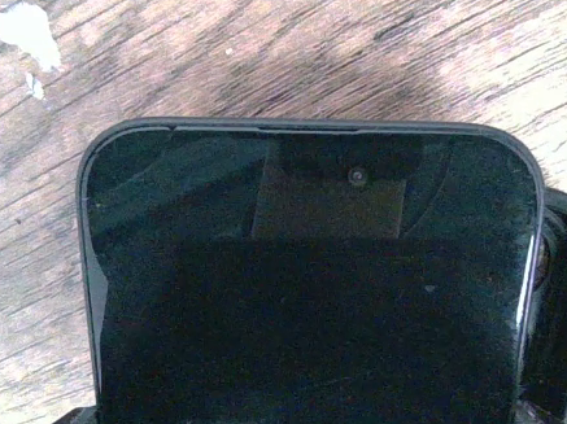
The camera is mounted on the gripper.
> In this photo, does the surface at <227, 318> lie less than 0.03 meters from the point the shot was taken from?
no
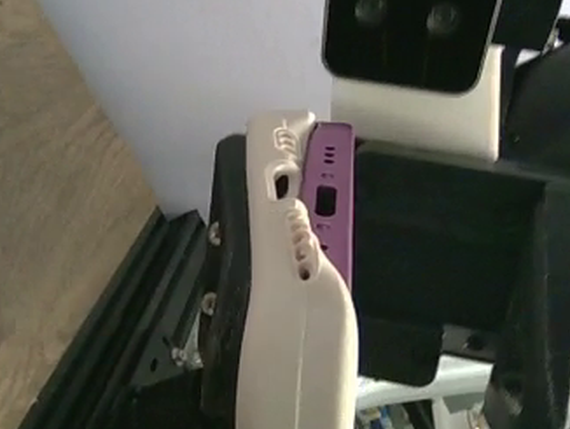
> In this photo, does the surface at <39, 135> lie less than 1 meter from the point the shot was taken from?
yes
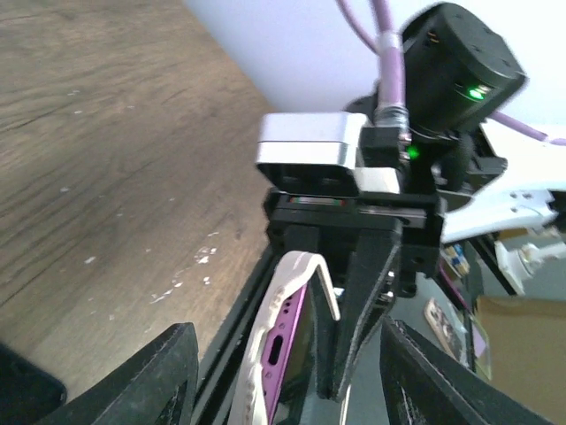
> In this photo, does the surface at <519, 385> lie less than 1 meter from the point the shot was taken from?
no
